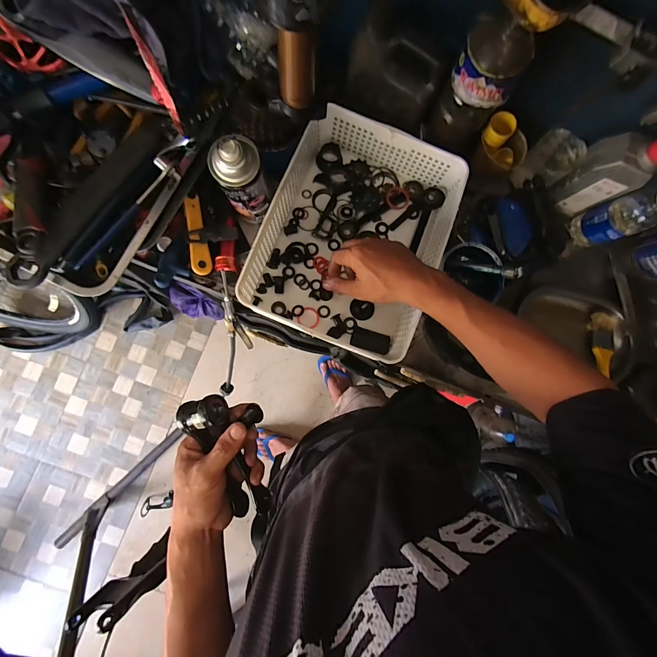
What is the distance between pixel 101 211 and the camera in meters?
0.438

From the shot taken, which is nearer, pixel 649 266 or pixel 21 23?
pixel 21 23

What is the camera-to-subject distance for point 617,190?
1.666ft

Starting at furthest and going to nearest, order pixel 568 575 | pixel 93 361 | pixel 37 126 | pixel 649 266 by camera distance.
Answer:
pixel 93 361
pixel 649 266
pixel 37 126
pixel 568 575

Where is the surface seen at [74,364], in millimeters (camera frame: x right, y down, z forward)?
(-991, 141, 1298)

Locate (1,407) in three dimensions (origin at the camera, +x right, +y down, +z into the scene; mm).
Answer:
(-1244, 301, 1266)

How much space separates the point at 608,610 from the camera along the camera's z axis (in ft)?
0.524

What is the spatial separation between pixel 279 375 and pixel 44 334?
93.1 centimetres

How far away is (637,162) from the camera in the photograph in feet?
1.526

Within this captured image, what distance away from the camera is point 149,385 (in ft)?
4.380

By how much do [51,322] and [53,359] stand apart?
0.479ft

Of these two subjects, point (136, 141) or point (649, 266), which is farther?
point (649, 266)

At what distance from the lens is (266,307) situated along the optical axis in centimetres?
51.8

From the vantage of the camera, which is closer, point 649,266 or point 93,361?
point 649,266

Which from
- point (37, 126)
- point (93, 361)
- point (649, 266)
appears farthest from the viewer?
point (93, 361)

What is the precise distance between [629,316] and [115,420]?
1591mm

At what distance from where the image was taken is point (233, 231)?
51.2 centimetres

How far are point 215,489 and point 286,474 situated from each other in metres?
0.199

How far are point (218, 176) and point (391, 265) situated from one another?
0.241 m

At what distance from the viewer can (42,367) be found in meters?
1.288

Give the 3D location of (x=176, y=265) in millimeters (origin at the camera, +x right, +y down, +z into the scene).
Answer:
(-234, -97, 513)

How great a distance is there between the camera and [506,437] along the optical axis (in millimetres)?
1133

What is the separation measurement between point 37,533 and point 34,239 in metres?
1.406
